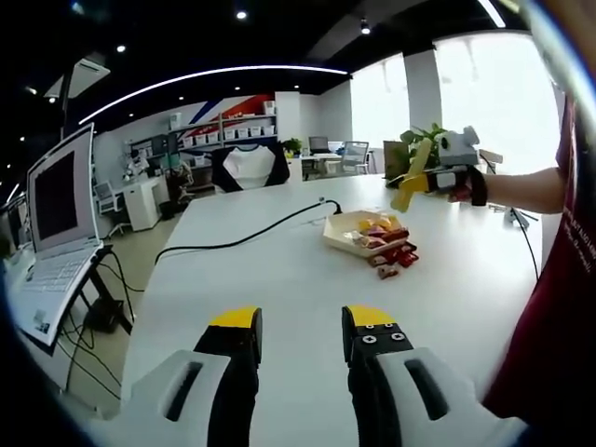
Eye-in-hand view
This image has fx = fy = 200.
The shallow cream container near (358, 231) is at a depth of 1.6 feet.
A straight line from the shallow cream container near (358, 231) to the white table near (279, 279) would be 0.8 feet long.
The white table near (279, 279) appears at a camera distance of 1.1 feet.
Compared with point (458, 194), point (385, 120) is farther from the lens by 8.7 feet.
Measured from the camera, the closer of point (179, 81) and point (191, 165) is point (179, 81).
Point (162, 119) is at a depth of 11.5 feet.
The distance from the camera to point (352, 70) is 10.1 feet.
